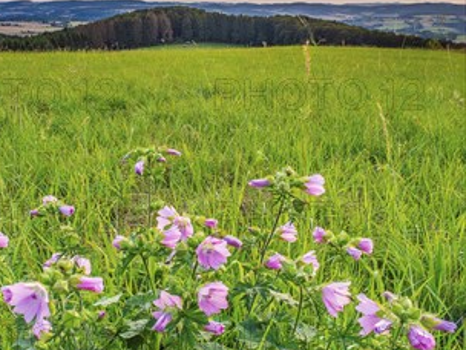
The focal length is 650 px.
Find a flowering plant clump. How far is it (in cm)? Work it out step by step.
Location: (206, 338)
Edges: (8, 329), (454, 329)
Apparent size = 454 − 8 = 446 px
Real size ≈ 50.0 cm
Distance = focal length × real size ÷ apparent size = 650 × 50.0 ÷ 446 = 72.9 cm
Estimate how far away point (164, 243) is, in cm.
72.9
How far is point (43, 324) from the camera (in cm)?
71.5
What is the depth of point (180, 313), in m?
0.68
